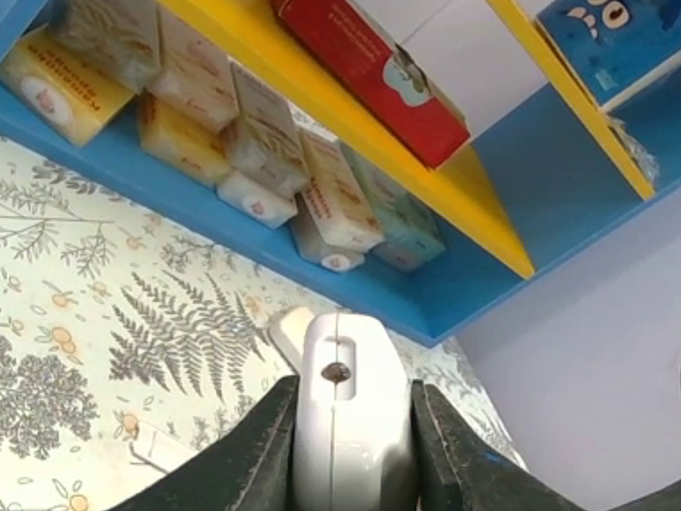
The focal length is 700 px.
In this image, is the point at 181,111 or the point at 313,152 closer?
the point at 181,111

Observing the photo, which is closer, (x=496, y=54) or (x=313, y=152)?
(x=313, y=152)

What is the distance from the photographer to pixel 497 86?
35.92 inches

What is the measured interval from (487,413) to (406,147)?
0.347 meters

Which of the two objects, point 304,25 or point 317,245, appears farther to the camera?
point 317,245

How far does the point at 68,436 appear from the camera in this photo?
0.345 metres

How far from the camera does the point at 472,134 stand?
0.918 meters

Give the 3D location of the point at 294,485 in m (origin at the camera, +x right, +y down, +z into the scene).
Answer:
(-0.007, 0.036, 0.107)

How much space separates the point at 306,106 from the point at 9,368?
0.813 feet

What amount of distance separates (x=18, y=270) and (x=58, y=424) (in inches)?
3.64

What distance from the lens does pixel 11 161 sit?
435 mm

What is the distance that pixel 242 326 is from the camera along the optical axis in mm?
516

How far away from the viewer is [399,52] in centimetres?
54.1

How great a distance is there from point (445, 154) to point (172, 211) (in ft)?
0.743

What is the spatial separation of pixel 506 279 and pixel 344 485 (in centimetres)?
63.1

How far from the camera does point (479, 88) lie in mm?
927

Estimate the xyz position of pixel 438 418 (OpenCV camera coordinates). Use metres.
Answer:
(0.016, 0.027, 0.115)

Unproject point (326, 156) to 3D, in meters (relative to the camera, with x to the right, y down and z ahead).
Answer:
(-0.012, -0.089, 0.650)

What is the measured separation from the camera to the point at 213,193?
57.1 cm

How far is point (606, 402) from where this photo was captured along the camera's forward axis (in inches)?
30.77

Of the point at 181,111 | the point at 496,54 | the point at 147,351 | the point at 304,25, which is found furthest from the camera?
the point at 496,54

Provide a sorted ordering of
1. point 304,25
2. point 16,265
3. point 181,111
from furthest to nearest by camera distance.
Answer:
point 181,111 → point 304,25 → point 16,265

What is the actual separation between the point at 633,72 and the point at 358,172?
261 mm
